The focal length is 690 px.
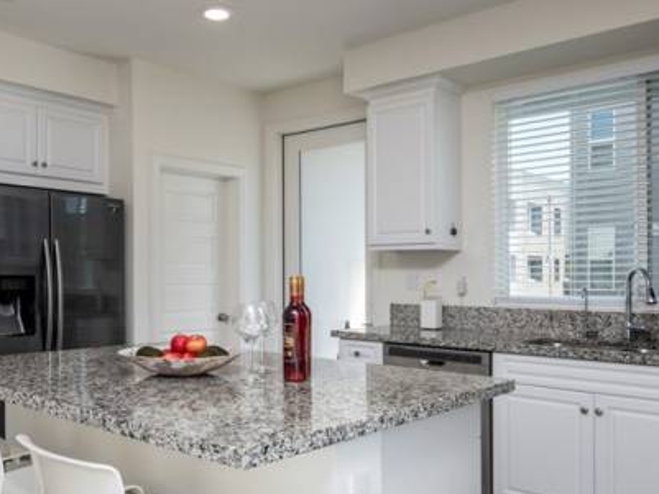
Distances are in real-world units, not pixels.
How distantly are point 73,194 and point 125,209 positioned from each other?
467 mm

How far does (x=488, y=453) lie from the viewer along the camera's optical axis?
11.3 feet

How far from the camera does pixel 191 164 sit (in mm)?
4789

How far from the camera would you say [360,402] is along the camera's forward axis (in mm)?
1653

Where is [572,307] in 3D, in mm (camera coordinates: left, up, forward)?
(-1301, -331, 3812)

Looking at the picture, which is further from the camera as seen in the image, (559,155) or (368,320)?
(368,320)

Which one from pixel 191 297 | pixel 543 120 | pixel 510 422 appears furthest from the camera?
pixel 191 297

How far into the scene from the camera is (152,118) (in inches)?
179

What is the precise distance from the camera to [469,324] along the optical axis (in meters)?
4.14

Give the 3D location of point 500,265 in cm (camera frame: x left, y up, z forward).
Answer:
(-99, -11, 412)

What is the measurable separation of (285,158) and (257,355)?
125 inches

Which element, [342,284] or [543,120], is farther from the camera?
[342,284]

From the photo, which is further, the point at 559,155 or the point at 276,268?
the point at 276,268

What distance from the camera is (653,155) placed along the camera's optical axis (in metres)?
3.64

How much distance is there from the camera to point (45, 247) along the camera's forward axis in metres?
3.77

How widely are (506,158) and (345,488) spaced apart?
115 inches

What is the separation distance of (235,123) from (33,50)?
1.54 metres

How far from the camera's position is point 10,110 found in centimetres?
407

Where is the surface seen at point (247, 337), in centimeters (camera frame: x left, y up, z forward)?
(25, -27, 205)

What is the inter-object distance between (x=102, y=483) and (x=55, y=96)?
11.7ft

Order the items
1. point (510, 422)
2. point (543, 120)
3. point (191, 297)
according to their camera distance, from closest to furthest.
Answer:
point (510, 422), point (543, 120), point (191, 297)

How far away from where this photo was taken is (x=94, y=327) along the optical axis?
3997 mm

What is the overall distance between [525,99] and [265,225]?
2.14 metres
